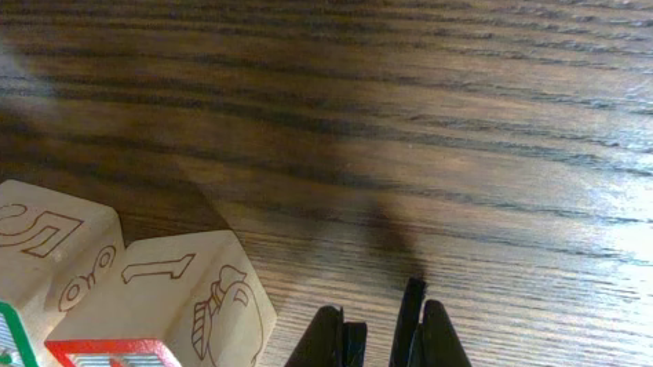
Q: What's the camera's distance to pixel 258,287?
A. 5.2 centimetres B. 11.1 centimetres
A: B
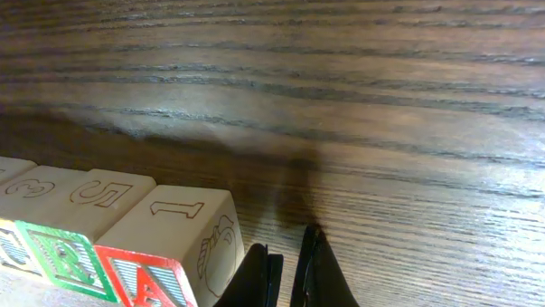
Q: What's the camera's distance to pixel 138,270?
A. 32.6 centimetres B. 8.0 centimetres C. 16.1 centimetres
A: B
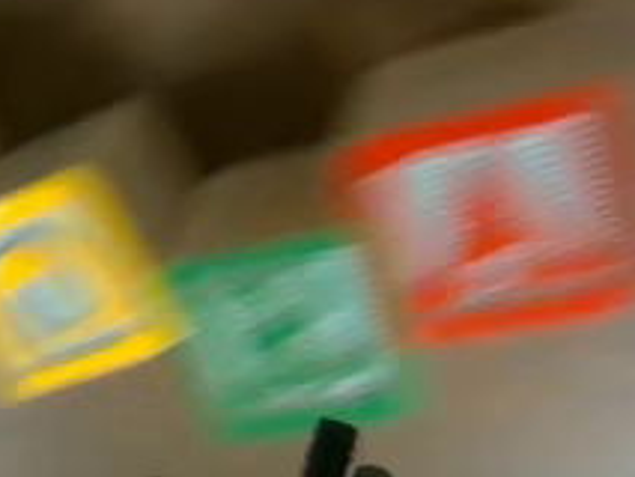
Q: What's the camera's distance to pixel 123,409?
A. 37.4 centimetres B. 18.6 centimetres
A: B
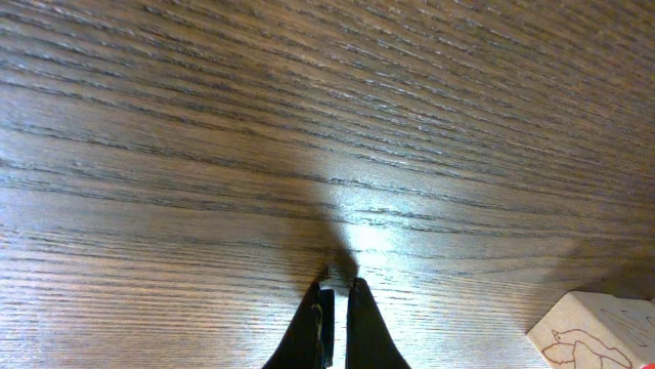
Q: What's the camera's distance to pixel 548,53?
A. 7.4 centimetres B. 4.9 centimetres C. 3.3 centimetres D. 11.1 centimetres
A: A
